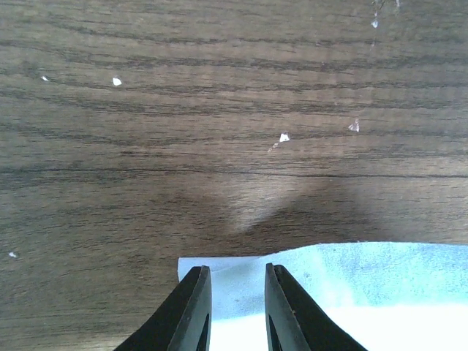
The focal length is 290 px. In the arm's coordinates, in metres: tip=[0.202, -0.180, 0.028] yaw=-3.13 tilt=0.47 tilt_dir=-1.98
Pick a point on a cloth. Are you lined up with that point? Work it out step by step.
Cloth: pixel (395, 295)
Spot straight below the gripper: (229, 265)
Error right in the picture ~ 0.068 m
Error up in the picture ~ -0.015 m
Picture right, in the arm's axes = (cos(yaw), sin(yaw)) = (cos(-3.13), sin(-3.13)) = (-1.000, -0.012)
Picture up, in the arm's axes = (-sin(yaw), cos(yaw)) = (0.012, -1.000)
Move = error right * picture right + error up * picture up = 0.068 * (-1.000, -0.012) + (-0.015) * (0.012, -1.000) = (-0.068, 0.014) m
Target = tip + move = (0.202, -0.180) + (-0.068, 0.014) = (0.134, -0.166) m
Distance to move = sqrt((-0.068)**2 + 0.014**2) = 0.069 m
Lined up (within 0.02 m)? 0.069 >= 0.02, so no
